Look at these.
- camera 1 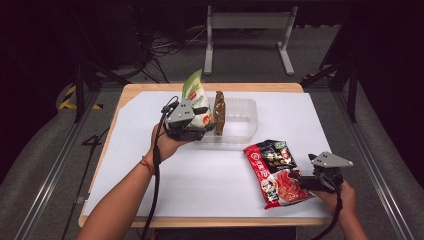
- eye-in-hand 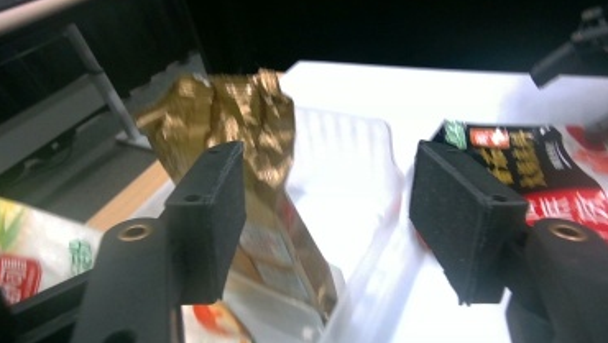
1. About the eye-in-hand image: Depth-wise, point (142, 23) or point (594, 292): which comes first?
point (594, 292)
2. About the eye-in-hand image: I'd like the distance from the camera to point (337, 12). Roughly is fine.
roughly 1.1 m
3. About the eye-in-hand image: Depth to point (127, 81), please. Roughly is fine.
roughly 2.2 m
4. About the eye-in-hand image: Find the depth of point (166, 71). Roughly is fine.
roughly 2.5 m
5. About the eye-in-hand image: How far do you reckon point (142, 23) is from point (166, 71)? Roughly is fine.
roughly 0.3 m
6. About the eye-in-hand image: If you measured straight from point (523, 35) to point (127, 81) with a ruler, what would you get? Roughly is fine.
roughly 2.1 m
